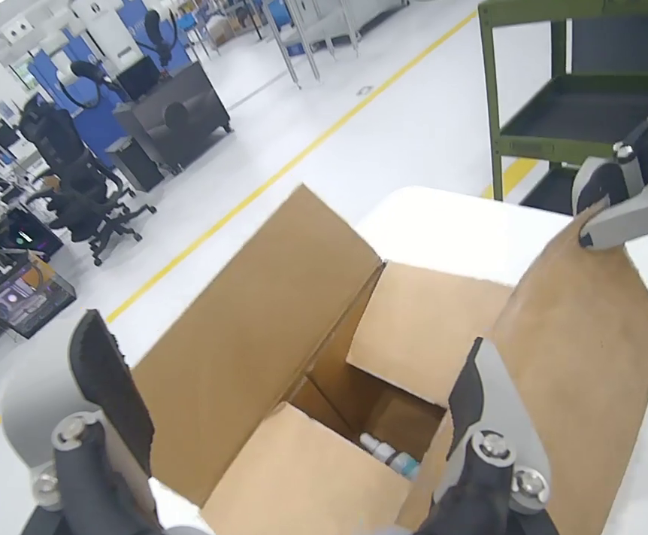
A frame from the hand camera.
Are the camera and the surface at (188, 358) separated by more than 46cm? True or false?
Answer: false
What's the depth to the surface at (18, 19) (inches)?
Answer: Close to 168.5in.
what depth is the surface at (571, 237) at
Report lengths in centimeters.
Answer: The camera is 23.0cm from the surface at (571, 237).
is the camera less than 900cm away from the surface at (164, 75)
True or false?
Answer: true
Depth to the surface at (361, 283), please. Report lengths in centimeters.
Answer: Around 38.7cm.
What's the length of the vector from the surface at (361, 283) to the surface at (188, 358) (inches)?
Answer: Approximately 7.5in.
